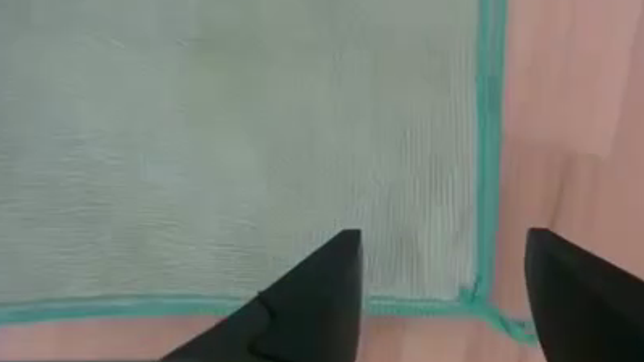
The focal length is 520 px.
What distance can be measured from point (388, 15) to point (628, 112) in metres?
0.112

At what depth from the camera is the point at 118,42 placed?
0.183m

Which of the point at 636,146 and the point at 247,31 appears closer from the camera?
the point at 247,31

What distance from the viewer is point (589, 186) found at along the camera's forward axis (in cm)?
20.5

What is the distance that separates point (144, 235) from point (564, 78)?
0.559ft

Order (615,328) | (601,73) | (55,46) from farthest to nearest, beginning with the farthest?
(601,73), (55,46), (615,328)

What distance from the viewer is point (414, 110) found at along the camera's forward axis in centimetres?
19.6

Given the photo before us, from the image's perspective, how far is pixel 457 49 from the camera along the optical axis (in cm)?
19.7

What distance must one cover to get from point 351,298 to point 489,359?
13.7 centimetres

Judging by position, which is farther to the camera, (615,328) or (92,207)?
(92,207)

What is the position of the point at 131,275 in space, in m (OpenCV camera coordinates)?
(-0.062, 0.031, 0.185)

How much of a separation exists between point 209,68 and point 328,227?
6.9 centimetres

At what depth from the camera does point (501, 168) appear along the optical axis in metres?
0.201

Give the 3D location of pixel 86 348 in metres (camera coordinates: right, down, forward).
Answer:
(-0.075, 0.054, 0.184)

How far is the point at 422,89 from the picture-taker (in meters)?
0.196

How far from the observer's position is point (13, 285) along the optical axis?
181 mm

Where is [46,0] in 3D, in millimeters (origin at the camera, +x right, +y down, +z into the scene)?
(-88, -58, 180)

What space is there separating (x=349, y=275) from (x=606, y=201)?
16.7 cm

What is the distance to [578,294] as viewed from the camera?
0.251 ft

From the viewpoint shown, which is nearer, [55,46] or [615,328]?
[615,328]

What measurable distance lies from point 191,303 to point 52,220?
5.1 centimetres

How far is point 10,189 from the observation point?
18.1 cm

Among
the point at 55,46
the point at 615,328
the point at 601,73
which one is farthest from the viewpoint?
the point at 601,73
